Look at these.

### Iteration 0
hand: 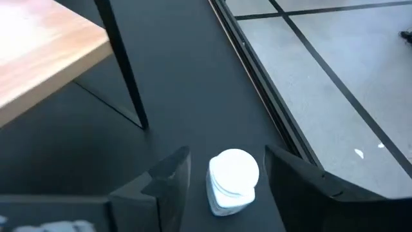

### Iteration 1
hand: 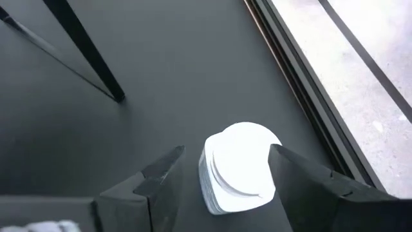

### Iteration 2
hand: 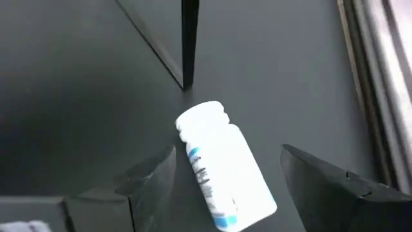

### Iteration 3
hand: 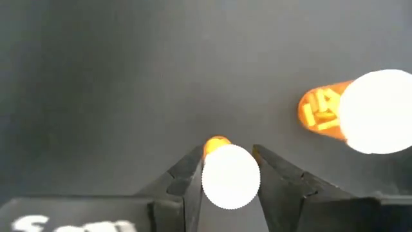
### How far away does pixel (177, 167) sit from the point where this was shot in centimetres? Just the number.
7.7

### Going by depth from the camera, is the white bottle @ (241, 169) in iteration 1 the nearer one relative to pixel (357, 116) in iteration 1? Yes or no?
yes

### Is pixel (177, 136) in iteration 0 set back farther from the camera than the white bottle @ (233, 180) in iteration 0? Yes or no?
yes

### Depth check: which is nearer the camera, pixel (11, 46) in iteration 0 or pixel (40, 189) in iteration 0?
pixel (11, 46) in iteration 0

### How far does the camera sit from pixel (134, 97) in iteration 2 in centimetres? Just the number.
19.2

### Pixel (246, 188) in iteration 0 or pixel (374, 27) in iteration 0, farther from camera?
pixel (374, 27) in iteration 0

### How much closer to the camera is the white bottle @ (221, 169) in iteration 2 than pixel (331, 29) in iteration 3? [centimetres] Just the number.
5.1

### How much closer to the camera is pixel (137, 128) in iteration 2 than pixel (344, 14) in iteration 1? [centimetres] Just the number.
123.8

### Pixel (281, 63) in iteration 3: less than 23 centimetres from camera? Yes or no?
yes

